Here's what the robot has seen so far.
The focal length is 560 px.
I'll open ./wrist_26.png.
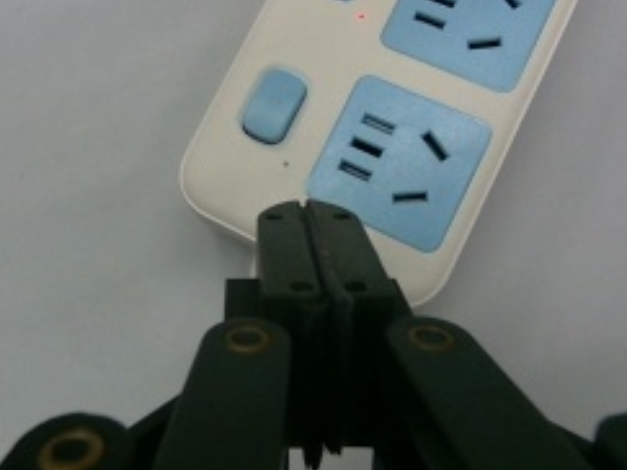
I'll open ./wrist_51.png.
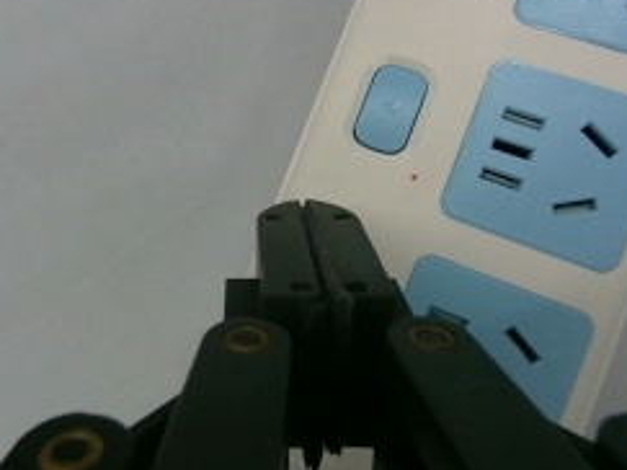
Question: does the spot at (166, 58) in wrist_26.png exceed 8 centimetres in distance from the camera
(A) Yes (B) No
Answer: A

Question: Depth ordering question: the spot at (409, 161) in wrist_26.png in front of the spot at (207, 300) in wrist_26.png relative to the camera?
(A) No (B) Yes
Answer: B

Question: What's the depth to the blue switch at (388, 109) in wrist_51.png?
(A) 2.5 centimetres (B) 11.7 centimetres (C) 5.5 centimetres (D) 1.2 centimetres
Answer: B

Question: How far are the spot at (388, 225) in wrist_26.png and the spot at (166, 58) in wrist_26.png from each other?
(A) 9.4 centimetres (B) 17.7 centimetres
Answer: A

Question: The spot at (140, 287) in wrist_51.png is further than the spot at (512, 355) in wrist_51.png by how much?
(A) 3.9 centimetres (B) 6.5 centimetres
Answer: A

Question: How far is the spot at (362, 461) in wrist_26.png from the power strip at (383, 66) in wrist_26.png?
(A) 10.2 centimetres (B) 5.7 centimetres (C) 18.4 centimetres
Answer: A

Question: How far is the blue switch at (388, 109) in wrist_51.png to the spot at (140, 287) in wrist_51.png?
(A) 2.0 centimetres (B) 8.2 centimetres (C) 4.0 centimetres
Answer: B

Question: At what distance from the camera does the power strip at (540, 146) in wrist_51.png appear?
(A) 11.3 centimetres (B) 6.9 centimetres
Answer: A

